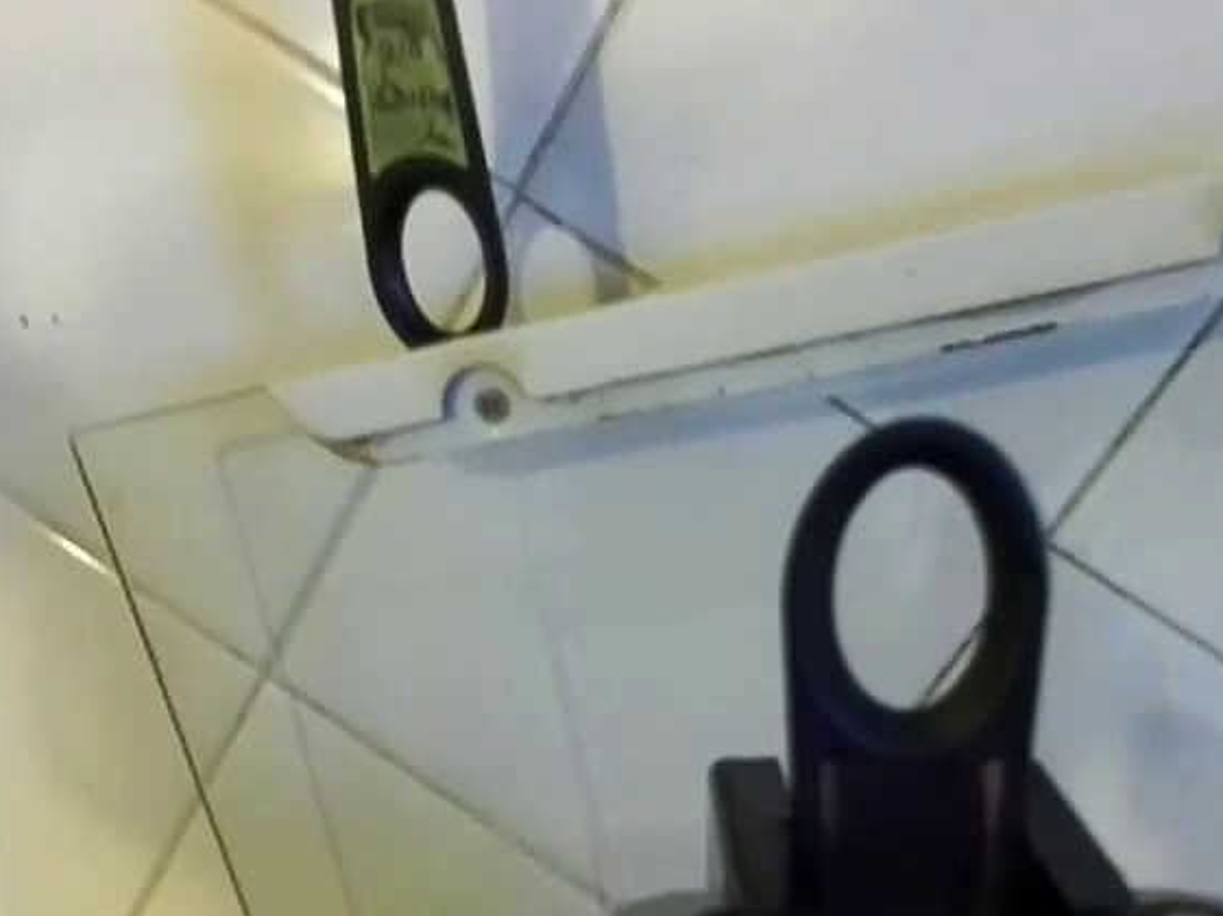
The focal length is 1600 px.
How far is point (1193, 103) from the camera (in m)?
0.246
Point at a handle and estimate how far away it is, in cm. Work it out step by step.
Location: (378, 31)
Opposite edges: (348, 113), (470, 93)
Size in pixels = √((470 - 348)² + (113 - 93)²) = 124 px
Physical size ≈ 1.9 cm
Depth = focal length · physical size / size in pixels = 1600 · 1.9 / 124 = 24.5 cm
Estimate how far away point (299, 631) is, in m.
0.318
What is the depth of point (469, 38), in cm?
27.2
